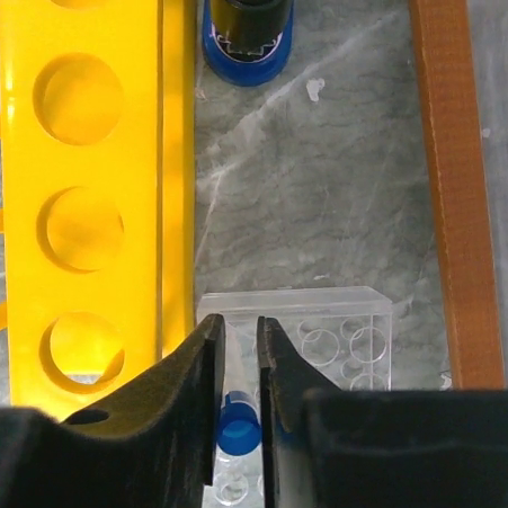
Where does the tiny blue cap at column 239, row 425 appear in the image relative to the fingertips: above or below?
In the image, the tiny blue cap at column 239, row 425 is below the fingertips.
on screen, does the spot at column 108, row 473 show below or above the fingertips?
The spot at column 108, row 473 appears below the fingertips in the picture.
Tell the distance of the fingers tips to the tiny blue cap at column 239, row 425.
From the fingertips, the distance to the tiny blue cap at column 239, row 425 comes to 3.6 cm.
